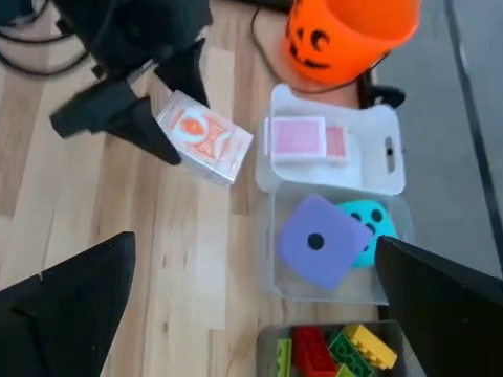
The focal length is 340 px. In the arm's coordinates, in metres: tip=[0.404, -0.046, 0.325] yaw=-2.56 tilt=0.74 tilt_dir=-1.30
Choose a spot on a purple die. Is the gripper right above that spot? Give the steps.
Purple die: pixel (319, 243)
Going straight down, the gripper lands at: (159, 292)
Gap right in the picture ≈ 0.146 m
Gap up in the picture ≈ 0.046 m
Picture right, in the arm's axes = (cos(yaw), sin(yaw)) = (cos(-2.56), sin(-2.56)) = (-0.836, -0.549)
Picture up, in the arm's axes = (-sin(yaw), cos(yaw)) = (0.549, -0.836)
Move = gap right · picture right + gap up · picture up = 0.146 · (-0.836, -0.549) + 0.046 · (0.549, -0.836) = (-0.097, -0.119) m
Target = tip + move = (0.404, -0.046) + (-0.097, -0.119) = (0.307, -0.165) m
Distance to move = √((-0.097)² + (-0.119)²) = 0.154 m
Lined up (within 0.02 m)? 0.154 ≥ 0.02, so no
